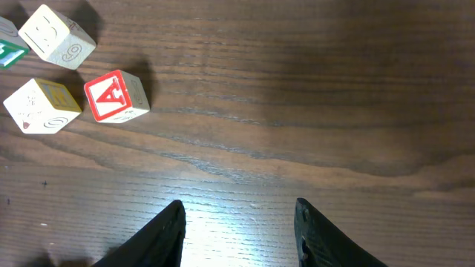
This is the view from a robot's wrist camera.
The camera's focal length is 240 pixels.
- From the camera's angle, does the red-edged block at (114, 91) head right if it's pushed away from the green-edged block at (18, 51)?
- yes
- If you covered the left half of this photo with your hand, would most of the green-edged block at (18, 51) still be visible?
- no
